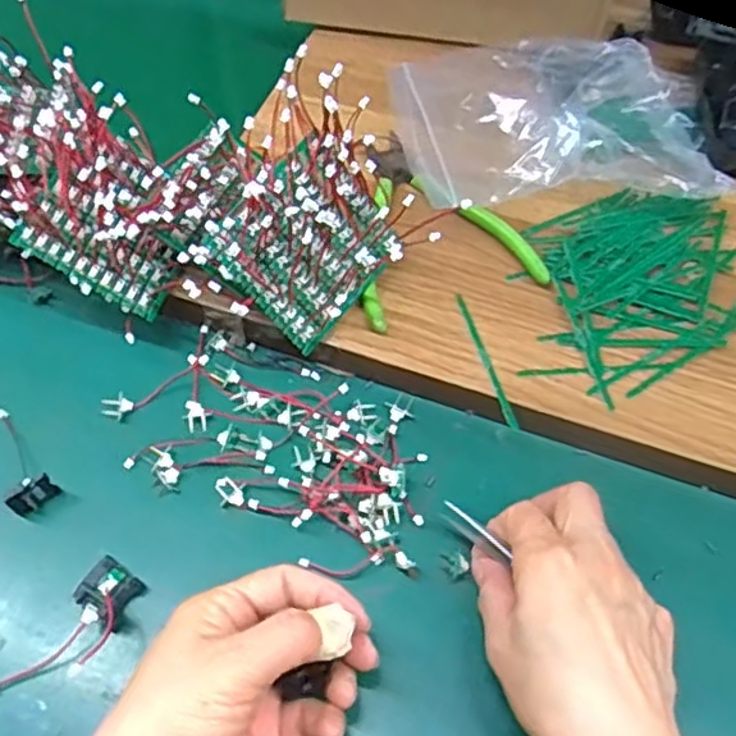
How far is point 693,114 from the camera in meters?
0.496

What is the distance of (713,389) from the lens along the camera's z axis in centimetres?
40.2

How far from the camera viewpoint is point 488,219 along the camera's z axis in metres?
0.446

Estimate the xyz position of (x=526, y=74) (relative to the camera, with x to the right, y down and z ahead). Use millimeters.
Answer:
(105, -194, 509)

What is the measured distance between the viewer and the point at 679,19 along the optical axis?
55.6cm

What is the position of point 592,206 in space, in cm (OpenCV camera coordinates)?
(13.6, -9.8, 46.6)

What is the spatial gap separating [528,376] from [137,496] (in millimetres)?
215

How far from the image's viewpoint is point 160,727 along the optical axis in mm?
266

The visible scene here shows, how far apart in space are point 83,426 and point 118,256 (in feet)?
0.312

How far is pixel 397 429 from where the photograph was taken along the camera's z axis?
1.366ft

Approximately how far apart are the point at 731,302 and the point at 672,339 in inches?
1.78

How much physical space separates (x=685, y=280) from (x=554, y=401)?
111 millimetres

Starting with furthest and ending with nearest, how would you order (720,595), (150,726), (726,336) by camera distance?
(726,336), (720,595), (150,726)

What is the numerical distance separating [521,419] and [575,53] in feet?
0.851

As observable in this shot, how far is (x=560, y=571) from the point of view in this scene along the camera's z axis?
30.6 centimetres

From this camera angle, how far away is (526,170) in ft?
1.446

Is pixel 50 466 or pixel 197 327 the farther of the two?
pixel 197 327

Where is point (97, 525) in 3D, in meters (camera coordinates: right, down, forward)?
(-0.139, 0.081, 0.393)

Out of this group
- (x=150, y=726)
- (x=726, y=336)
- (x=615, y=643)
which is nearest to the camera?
(x=150, y=726)

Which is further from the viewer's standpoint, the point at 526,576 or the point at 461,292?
the point at 461,292

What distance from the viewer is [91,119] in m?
0.410

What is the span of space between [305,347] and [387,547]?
112mm

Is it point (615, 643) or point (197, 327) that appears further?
point (197, 327)
